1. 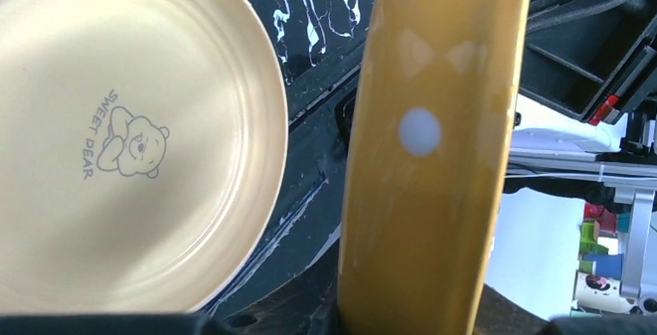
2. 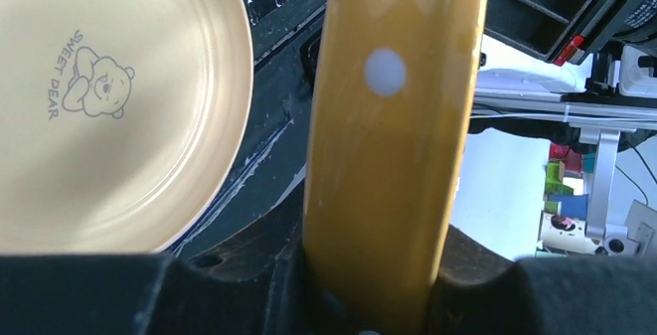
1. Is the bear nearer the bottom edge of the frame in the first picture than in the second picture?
yes
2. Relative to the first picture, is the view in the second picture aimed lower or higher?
lower
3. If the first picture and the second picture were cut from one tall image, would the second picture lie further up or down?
down
